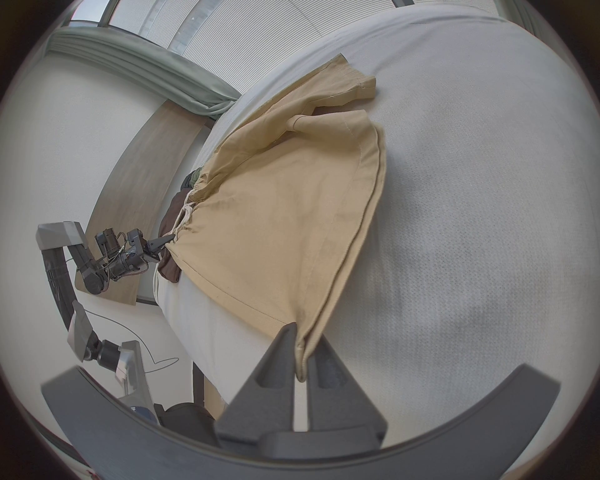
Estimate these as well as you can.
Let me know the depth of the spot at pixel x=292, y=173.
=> around 181 mm
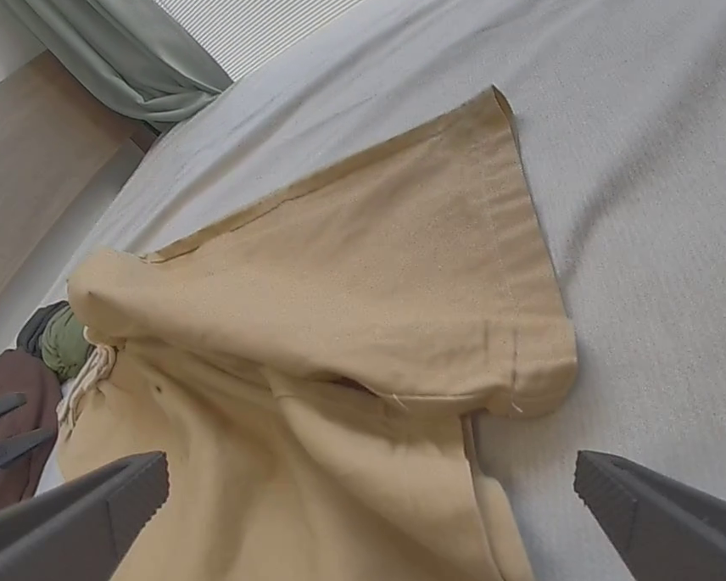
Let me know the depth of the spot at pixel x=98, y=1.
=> around 946 mm
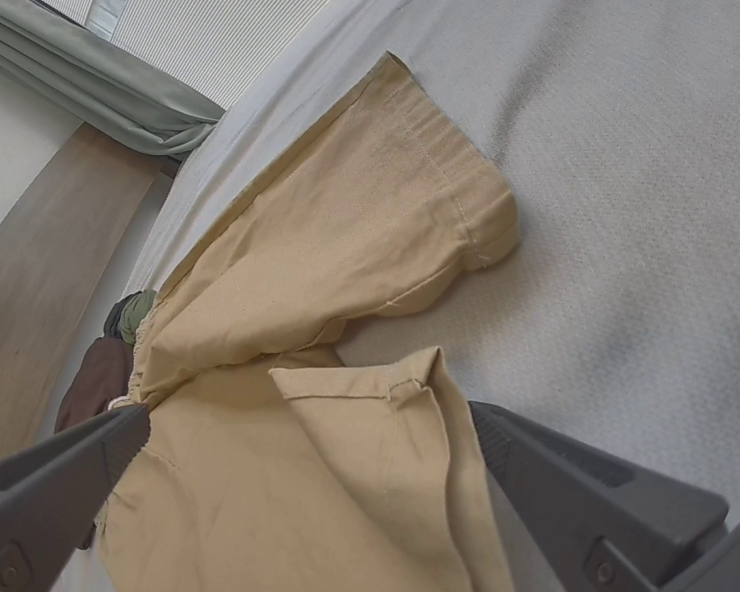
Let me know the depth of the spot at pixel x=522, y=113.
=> around 147 mm
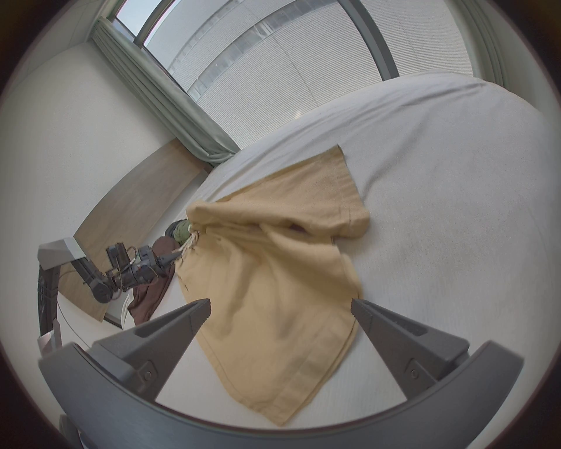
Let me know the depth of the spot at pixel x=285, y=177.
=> around 320 mm
